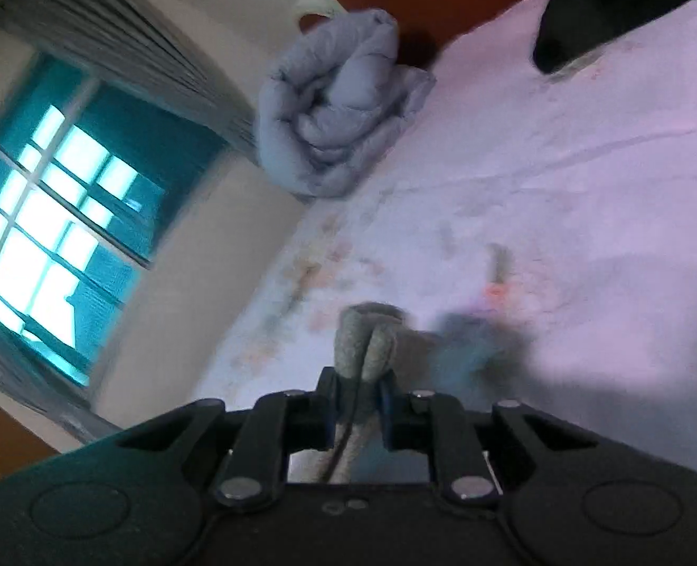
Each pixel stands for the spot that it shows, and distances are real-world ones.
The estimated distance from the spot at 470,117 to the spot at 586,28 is 23.0 cm.
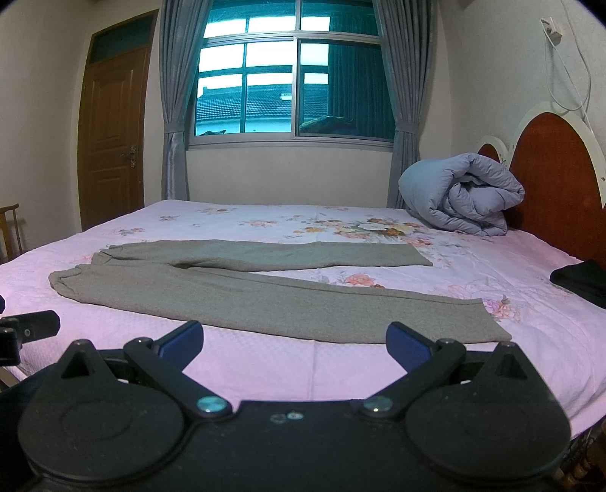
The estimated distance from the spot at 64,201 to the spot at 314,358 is 281.3 cm.
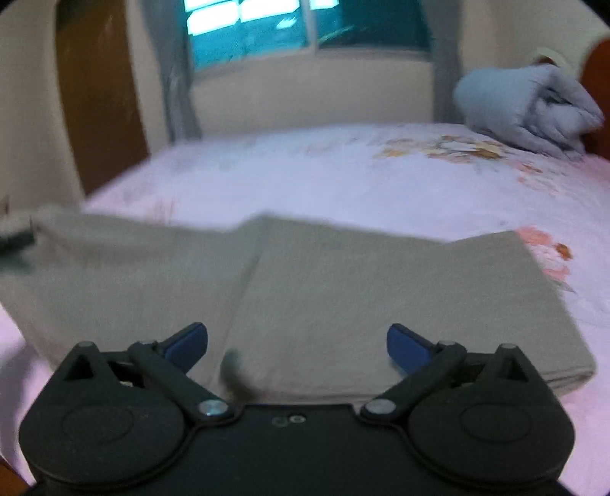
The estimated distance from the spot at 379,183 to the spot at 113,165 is 209.7 cm.
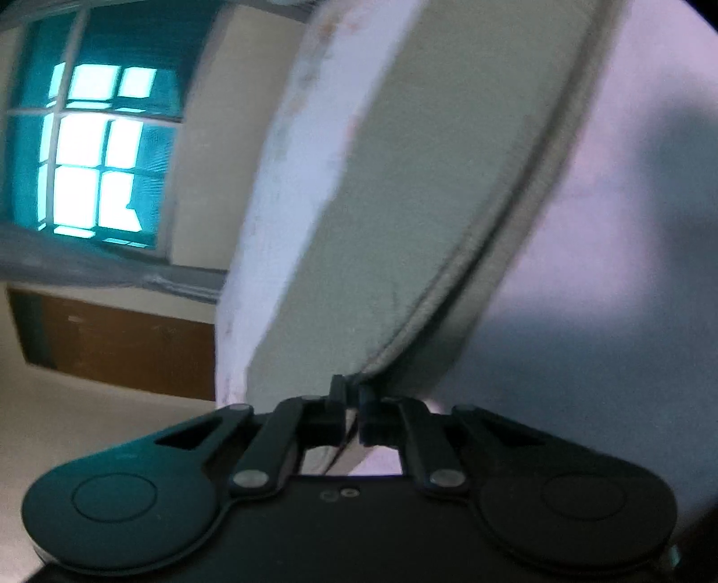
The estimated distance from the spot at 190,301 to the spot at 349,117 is 199.8 cm.
